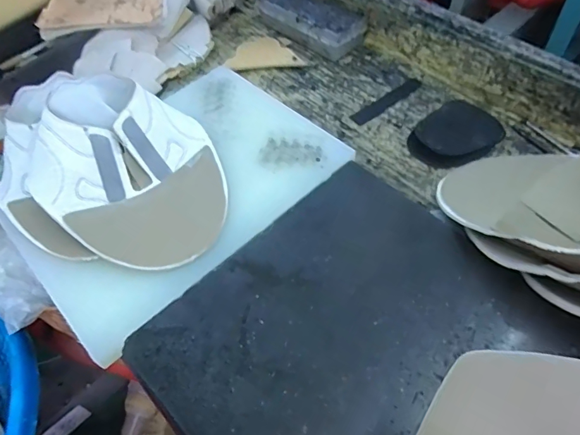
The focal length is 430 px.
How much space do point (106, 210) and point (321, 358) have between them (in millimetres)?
271

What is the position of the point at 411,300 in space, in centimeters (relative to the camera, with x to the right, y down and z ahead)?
(11.0, 7.5, 39.1)

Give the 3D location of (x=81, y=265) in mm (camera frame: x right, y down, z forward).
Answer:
(-212, 49, 440)

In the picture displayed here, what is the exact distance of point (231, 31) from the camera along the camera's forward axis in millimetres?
726

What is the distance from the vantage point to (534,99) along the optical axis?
0.533m

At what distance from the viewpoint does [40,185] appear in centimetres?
45.9

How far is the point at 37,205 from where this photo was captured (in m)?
0.468

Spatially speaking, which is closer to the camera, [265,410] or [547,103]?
[265,410]

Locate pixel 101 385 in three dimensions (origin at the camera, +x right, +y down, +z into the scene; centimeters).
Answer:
(-41.3, 36.9, 94.7)

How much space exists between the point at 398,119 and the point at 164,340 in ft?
1.312

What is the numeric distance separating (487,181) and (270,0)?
0.440 metres

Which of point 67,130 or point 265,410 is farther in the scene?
point 67,130

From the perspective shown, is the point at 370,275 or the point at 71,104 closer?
the point at 370,275

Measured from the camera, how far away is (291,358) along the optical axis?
1.206 feet

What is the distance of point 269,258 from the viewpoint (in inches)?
16.85

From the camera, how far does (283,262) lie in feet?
1.388

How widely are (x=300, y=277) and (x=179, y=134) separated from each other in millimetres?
229

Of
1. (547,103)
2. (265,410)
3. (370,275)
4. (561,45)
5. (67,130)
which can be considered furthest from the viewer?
(561,45)

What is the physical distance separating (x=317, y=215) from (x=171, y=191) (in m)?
0.169

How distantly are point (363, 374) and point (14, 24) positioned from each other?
0.744 m

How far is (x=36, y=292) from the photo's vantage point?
0.500m

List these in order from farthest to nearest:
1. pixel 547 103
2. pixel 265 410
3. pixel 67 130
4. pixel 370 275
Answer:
1. pixel 547 103
2. pixel 67 130
3. pixel 370 275
4. pixel 265 410

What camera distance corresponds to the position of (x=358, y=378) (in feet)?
1.150
